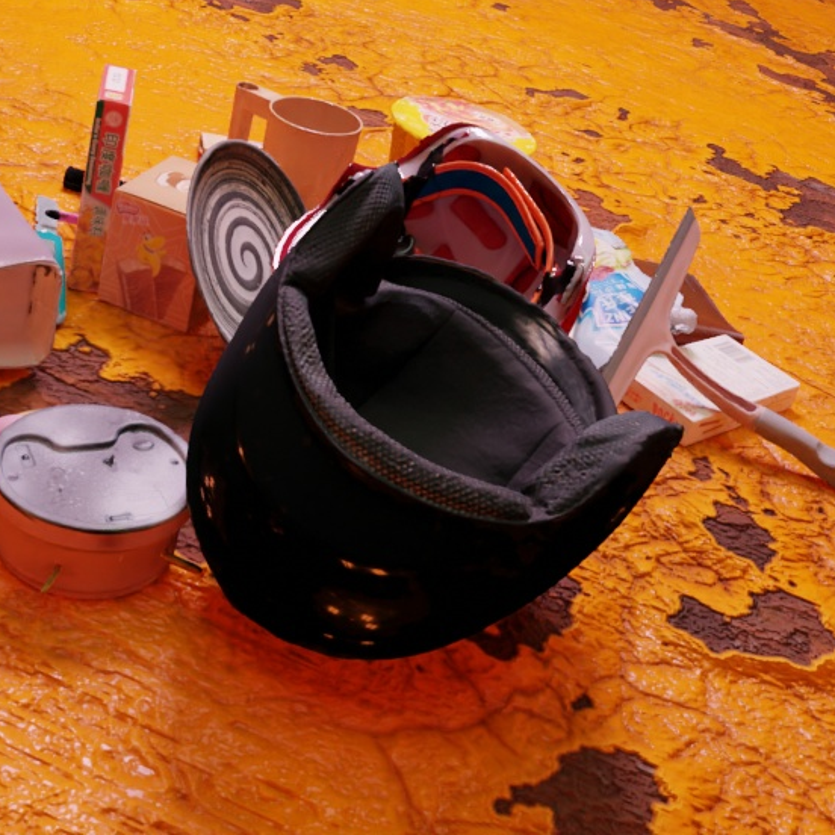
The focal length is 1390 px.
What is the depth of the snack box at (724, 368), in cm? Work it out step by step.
Edge pixels: (623, 399), (798, 384)
Real span across the view ≈ 14.5 cm
Apparent span = sqrt((798 - 623)^2 + (399 - 384)^2) = 176 px
Depth = focal length * real span / apparent span = 1390 * 14.5 / 176 = 114.5 cm
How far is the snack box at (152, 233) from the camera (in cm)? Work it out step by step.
Edge pixels: (171, 156), (152, 321)
Real span across the view ≈ 12.7 cm
Apparent span = sqrt((171 - 152)^2 + (321 - 156)^2) = 166 px
Depth = focal length * real span / apparent span = 1390 * 12.7 / 166 = 106.3 cm
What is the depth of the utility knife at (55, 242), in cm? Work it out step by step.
Edge pixels: (44, 195), (59, 325)
Real span across the view ≈ 10.1 cm
Apparent span = sqrt((59 - 44)^2 + (325 - 195)^2) = 131 px
Depth = focal length * real span / apparent span = 1390 * 10.1 / 131 = 107.2 cm
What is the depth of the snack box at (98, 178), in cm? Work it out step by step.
Edge pixels: (119, 66), (83, 290)
Real span across the view ≈ 17.2 cm
Apparent span = sqrt((119 - 83)^2 + (290 - 66)^2) = 227 px
Depth = focal length * real span / apparent span = 1390 * 17.2 / 227 = 105.3 cm
